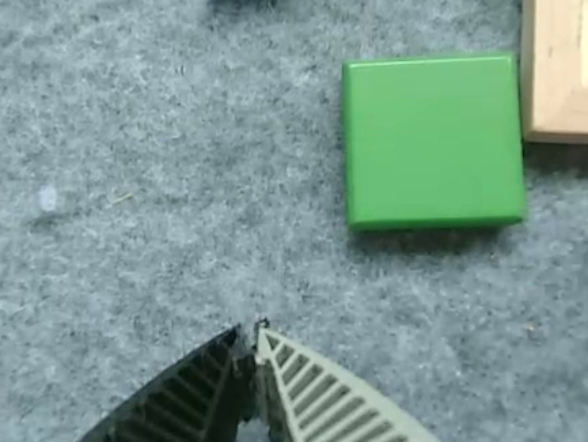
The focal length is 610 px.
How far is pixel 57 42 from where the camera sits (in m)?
0.14

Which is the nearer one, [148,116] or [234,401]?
[234,401]

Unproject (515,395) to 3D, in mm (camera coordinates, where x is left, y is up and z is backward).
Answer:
(-47, -37, -128)

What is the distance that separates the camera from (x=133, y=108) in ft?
0.46

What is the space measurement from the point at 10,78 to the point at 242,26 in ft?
0.18

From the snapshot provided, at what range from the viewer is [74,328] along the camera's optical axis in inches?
5.34

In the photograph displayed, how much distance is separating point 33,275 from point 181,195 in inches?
1.50

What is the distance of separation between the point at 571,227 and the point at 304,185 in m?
0.06

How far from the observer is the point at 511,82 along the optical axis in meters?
0.13

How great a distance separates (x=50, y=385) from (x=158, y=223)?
0.141 ft

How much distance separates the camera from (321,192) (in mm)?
136

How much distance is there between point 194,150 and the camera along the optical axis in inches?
5.45

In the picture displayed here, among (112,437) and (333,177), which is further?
(333,177)

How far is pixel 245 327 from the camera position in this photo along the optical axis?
134 mm

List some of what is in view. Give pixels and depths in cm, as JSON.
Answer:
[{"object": "green wooden square", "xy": [435, 139], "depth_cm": 12.6}, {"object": "grey carpeted desk", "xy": [29, 196], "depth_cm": 14.0}]

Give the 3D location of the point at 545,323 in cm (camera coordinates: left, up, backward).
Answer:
(-5.3, -2.2, -13.0)

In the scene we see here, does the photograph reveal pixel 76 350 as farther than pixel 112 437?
Yes

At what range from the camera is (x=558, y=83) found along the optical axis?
126mm
